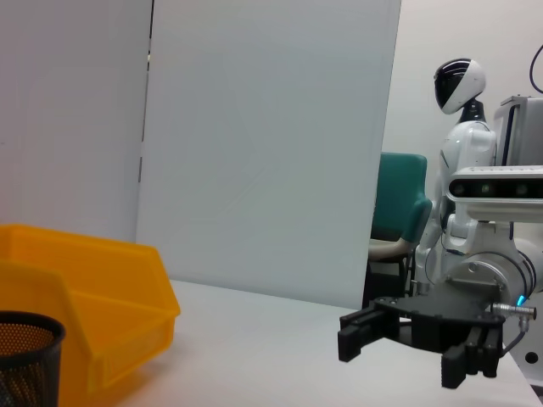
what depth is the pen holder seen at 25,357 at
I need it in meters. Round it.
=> The depth of the pen holder seen at 25,357 is 0.29 meters.
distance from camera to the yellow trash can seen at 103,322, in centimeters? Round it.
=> Measured from the camera, the yellow trash can seen at 103,322 is 53 centimeters away.
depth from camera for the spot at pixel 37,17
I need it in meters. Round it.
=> The range from the camera to the spot at pixel 37,17 is 0.60 meters.
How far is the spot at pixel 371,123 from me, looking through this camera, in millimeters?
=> In camera coordinates, the spot at pixel 371,123 has a depth of 797 millimeters.
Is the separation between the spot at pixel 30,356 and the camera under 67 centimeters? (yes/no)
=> Yes.
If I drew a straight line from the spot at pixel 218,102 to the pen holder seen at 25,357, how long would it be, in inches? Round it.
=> The distance separating the spot at pixel 218,102 and the pen holder seen at 25,357 is roughly 24 inches.
